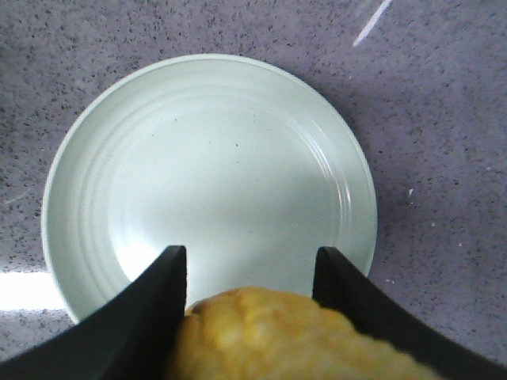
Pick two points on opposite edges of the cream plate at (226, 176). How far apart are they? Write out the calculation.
Actual size ≈ 19.5 cm
Edge pixels: (44, 198), (365, 161)
Apparent size = √((365 - 44)² + (198 - 161)²) = 323 px
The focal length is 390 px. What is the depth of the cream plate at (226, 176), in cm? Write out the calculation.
Depth = focal length × actual size / apparent size = 390 × 19.5 / 323 = 23.5 cm
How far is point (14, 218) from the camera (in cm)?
25.1
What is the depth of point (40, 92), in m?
0.258
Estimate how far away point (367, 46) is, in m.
0.289
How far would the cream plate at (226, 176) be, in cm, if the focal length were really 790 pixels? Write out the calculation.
Depth = focal length × actual size / apparent size = 790 × 19.5 / 323 = 47.7 cm
